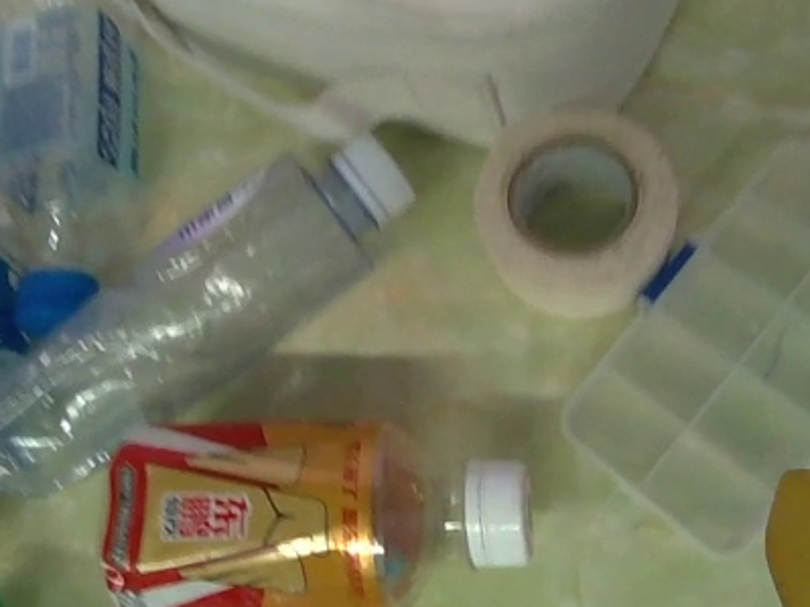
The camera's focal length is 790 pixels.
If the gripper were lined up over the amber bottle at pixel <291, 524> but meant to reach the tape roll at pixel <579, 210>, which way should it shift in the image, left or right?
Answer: right
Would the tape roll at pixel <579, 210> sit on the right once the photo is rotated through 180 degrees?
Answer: no
